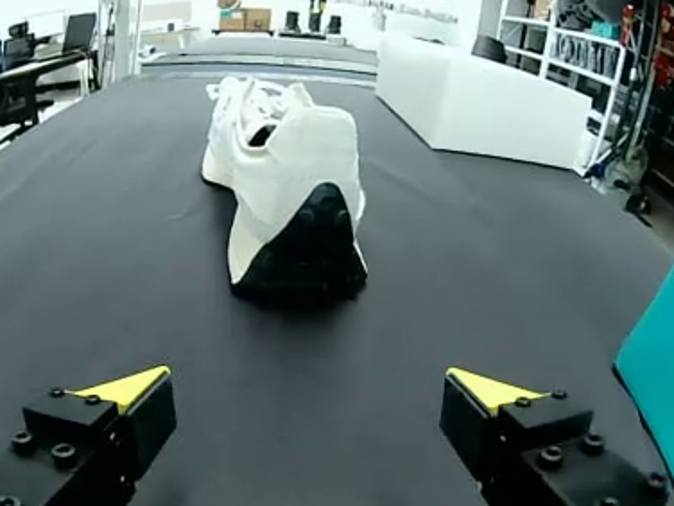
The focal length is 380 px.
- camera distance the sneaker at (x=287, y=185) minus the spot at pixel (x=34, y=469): 15.1 centimeters
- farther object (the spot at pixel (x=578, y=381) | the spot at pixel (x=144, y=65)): the spot at pixel (x=144, y=65)
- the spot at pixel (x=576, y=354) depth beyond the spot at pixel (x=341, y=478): 7.6 centimeters
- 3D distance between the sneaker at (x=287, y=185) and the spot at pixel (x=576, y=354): 22.8 centimeters
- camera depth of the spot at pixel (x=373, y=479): 14.8 centimeters
